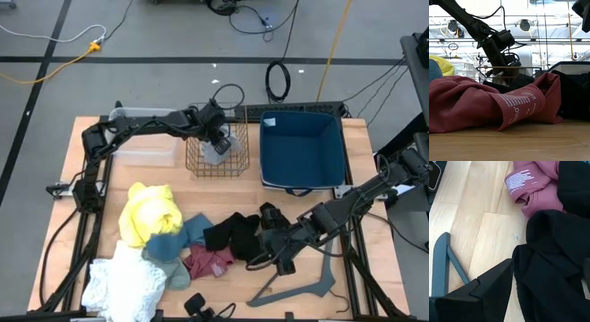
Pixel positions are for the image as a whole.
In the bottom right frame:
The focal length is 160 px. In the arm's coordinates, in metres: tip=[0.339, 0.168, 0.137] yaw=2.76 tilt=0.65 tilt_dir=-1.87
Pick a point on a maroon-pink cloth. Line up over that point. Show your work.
Maroon-pink cloth: at (534, 177)
Going straight down, the gripper lands at: (545, 272)
Offset right in the picture ~ -0.014 m
Offset up in the picture ~ 0.141 m
Picture right, in the arm's axes = (cos(yaw), sin(yaw)) = (cos(2.76), sin(2.76)) = (-0.928, 0.372)
Picture up, in the arm's axes = (-sin(yaw), cos(yaw)) = (-0.372, -0.928)
Move = offset right * picture right + offset up * picture up = -0.014 * (-0.928, 0.372) + 0.141 * (-0.372, -0.928) = (-0.039, -0.136) m
Goal = tip + move = (0.339, 0.168) + (-0.039, -0.136) = (0.300, 0.032) m
Distance to move = sqrt((-0.039)**2 + (-0.136)**2) = 0.141 m
Lined up to begin with (within 0.02 m)? 0.141 >= 0.02, so no
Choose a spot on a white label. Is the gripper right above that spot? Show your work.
White label: at (521, 179)
Going straight down, the gripper lands at: (545, 272)
Offset right in the picture ~ -0.033 m
Offset up in the picture ~ 0.138 m
Picture right, in the arm's axes = (cos(yaw), sin(yaw)) = (cos(2.76), sin(2.76)) = (-0.928, 0.372)
Picture up, in the arm's axes = (-sin(yaw), cos(yaw)) = (-0.372, -0.928)
Move = offset right * picture right + offset up * picture up = -0.033 * (-0.928, 0.372) + 0.138 * (-0.372, -0.928) = (-0.021, -0.140) m
Goal = tip + move = (0.339, 0.168) + (-0.021, -0.140) = (0.318, 0.028) m
Distance to move = sqrt((-0.021)**2 + (-0.140)**2) = 0.142 m
Lined up (within 0.02 m)? 0.142 >= 0.02, so no
